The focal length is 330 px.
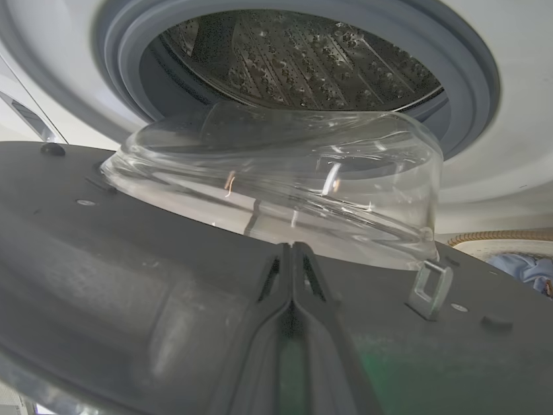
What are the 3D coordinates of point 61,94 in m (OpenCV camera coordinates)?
(-0.188, -0.099, 0.277)

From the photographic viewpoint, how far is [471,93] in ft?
0.63

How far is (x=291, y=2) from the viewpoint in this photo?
14.5cm

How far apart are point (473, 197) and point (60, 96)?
460 millimetres

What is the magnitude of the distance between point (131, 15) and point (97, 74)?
0.10m

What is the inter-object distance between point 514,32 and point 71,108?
1.116ft

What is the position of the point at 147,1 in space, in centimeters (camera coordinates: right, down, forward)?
(-6.5, -10.4, 15.9)

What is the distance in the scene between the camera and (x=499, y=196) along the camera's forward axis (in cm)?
37.8

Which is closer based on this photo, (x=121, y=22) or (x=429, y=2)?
(x=429, y=2)

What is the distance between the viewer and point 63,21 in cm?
18.1

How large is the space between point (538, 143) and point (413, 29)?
17.7 cm

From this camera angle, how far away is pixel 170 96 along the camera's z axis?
30.4cm

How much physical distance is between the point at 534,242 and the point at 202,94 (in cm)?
44.3

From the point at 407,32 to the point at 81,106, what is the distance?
0.29 m

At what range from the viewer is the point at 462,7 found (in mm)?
134

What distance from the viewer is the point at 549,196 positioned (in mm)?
338

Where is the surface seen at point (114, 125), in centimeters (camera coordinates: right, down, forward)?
(-16.9, -8.5, 33.4)

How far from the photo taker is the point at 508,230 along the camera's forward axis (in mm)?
439

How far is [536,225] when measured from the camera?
396 millimetres
